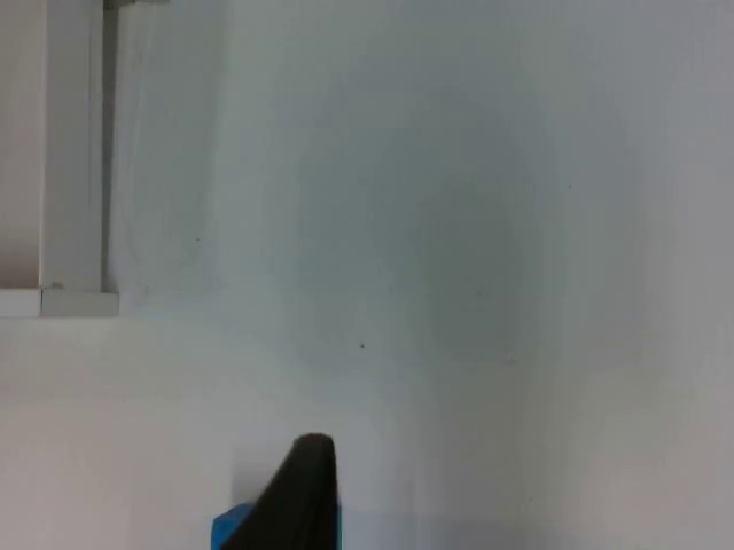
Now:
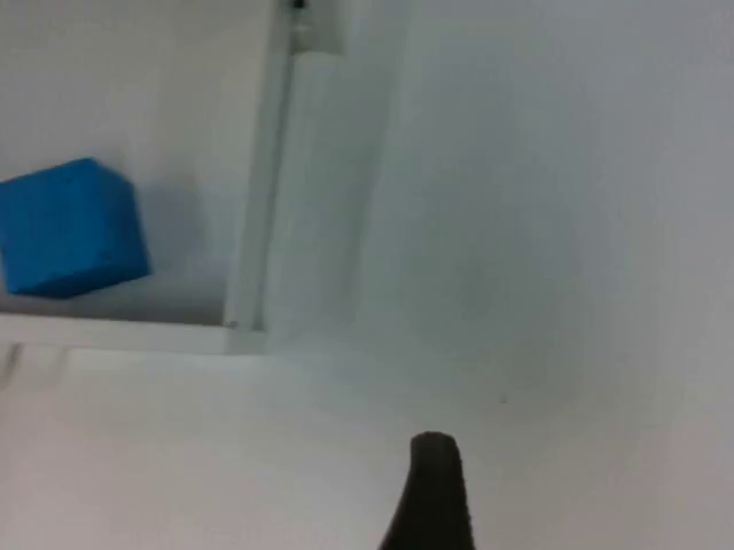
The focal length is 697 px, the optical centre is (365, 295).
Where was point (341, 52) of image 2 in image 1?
out of view
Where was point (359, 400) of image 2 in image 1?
[211, 353]
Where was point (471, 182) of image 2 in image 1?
[313, 124]
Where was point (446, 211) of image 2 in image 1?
[289, 155]
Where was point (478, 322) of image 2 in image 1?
[326, 266]
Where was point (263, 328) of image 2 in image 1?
[110, 289]
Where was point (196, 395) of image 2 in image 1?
[46, 362]
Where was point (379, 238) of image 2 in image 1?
[222, 189]
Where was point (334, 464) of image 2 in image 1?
[188, 418]
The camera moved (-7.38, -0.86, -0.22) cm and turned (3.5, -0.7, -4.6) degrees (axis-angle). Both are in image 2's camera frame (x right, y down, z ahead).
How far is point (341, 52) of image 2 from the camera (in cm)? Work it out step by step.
Same point in image 1: out of view, so can't triangulate
Depth by eye ≈ 40.0 cm
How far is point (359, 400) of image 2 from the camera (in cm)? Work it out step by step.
Same point in image 1: (211, 353)
Lens distortion: small
With the camera's turn undone = (211, 353) rotated by (-3.5, 0.7, 4.6) degrees = (213, 384)
Disparity in x = 213 - 359 = -146 px
Pixels from centre = 213 - 365 = -152 px
Depth = (focal length · move right - pixels from centre · move ahead) / disparity = (697 · (-7.38) - (-152) · (-0.22)) / (-146) = (-5143.86 - 33.44) / (-146) = -5177.3 / (-146) = 35.5 cm
